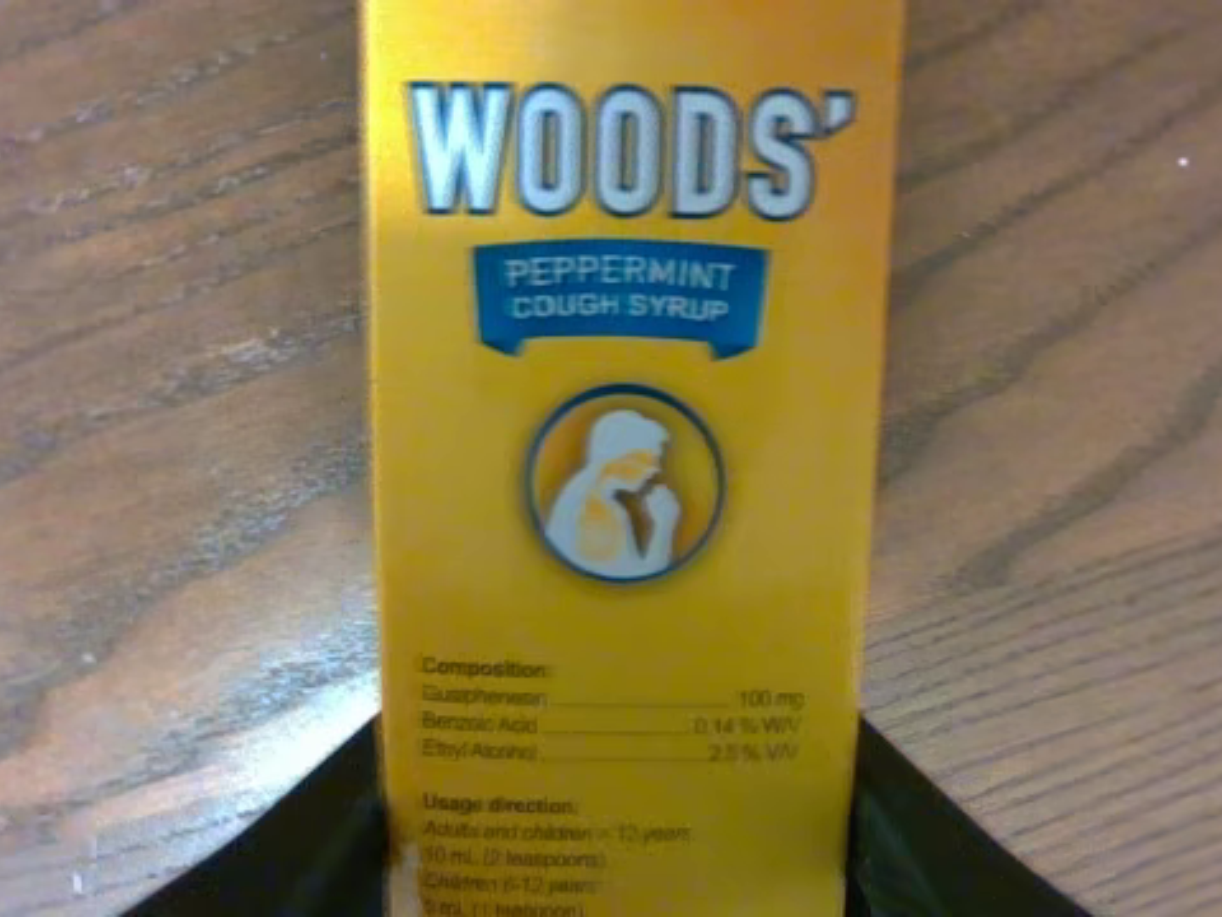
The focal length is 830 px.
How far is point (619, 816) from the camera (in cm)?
7.1
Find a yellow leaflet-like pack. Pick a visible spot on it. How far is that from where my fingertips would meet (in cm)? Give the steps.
Where the fingertips would meet: at (617, 758), depth ≈ 9.5 cm
Yellow leaflet-like pack: at (630, 151), depth ≈ 6.3 cm
Forward = object depth − fingertip depth = 6.3 − 9.5 = -3.2 cm
Right of the fingertips ≈ 0.1 cm
Down from the fingertips ≈ -5.8 cm
Straight-line distance = √(forward² + right² + down²) = √((-3.2)² + 0.1² + (-5.8)²) = 6.6 cm
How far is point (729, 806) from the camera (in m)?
0.07
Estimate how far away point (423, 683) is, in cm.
6.9
